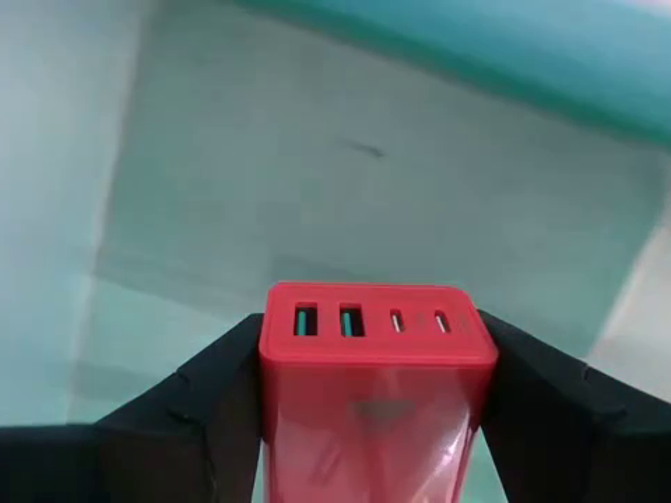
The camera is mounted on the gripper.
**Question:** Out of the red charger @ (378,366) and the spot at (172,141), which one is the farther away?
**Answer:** The spot at (172,141).

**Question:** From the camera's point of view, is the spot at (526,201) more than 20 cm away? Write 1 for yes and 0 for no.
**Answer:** 0

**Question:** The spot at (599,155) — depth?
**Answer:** 13.3 cm.

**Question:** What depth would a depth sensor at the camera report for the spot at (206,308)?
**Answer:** 14.4 cm.

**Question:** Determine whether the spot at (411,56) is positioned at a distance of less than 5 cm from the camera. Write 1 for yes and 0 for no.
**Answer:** 0

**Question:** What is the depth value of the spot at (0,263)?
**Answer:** 13.9 cm.

